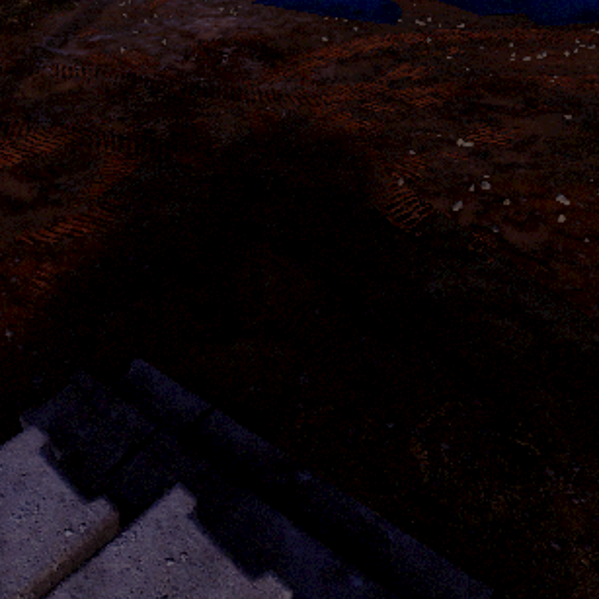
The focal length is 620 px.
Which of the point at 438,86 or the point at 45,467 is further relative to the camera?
the point at 438,86

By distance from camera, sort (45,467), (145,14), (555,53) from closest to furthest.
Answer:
(45,467) < (555,53) < (145,14)

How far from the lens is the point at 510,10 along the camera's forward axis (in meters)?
16.6

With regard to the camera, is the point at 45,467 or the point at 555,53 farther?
the point at 555,53

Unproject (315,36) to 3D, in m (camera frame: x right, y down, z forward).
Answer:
(0.29, -6.54, 15.38)

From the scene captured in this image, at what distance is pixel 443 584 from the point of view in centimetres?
421

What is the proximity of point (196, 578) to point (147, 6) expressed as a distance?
1735 centimetres

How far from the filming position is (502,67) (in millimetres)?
14116

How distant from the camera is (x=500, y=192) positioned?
10.1 m

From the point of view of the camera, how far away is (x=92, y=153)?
410 inches

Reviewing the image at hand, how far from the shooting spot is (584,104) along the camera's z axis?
12832mm

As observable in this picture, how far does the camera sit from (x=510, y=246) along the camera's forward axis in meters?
9.05

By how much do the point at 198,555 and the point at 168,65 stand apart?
13164 millimetres

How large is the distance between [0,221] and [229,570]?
26.6 feet

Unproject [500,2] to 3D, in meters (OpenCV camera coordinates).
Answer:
(5.30, -8.09, 17.52)

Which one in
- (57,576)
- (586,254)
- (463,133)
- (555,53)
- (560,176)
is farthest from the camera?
(555,53)

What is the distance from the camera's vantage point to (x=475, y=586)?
4229 mm

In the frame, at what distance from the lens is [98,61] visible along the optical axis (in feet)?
44.3

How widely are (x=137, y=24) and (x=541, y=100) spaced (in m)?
9.78

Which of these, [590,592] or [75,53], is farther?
[75,53]

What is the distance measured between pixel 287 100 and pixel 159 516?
36.5 feet

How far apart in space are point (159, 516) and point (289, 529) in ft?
5.94

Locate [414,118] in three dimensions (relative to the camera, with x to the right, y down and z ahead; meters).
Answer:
(2.06, -3.43, 11.96)
